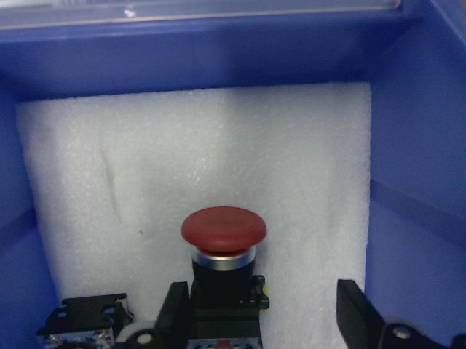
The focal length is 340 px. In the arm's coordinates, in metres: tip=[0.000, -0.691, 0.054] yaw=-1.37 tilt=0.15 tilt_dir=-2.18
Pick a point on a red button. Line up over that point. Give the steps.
Red button: at (222, 229)
Where the gripper would land: (261, 296)
Offset right in the image ≈ -0.018 m
Offset up in the image ≈ 0.035 m
Image right, in the arm's axes = (cos(yaw), sin(yaw)) = (cos(-1.37), sin(-1.37)) = (0.199, -0.980)
Image up, in the arm's axes = (-sin(yaw), cos(yaw)) = (0.980, 0.199)
Move = offset right * image right + offset up * image up = -0.018 * (0.199, -0.980) + 0.035 * (0.980, 0.199) = (0.031, 0.025) m
Target = tip + move = (0.000, -0.691) + (0.031, 0.025) = (0.031, -0.666) m
Distance to move = sqrt(0.031^2 + 0.025^2) = 0.040 m
Lined up already (within 0.02 m)? 0.040 >= 0.02, so no
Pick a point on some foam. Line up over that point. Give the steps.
Foam: at (121, 165)
Where the gripper would land: (261, 296)
Offset right in the image ≈ -0.065 m
Offset up in the image ≈ 0.060 m
Image right, in the arm's axes = (cos(yaw), sin(yaw)) = (cos(-1.37), sin(-1.37)) = (0.199, -0.980)
Image up, in the arm's axes = (-sin(yaw), cos(yaw)) = (0.980, 0.199)
Move = offset right * image right + offset up * image up = -0.065 * (0.199, -0.980) + 0.060 * (0.980, 0.199) = (0.046, 0.076) m
Target = tip + move = (0.000, -0.691) + (0.046, 0.076) = (0.046, -0.615) m
Distance to move = sqrt(0.046^2 + 0.076^2) = 0.089 m
Lined up already (within 0.02 m)? 0.089 >= 0.02, so no
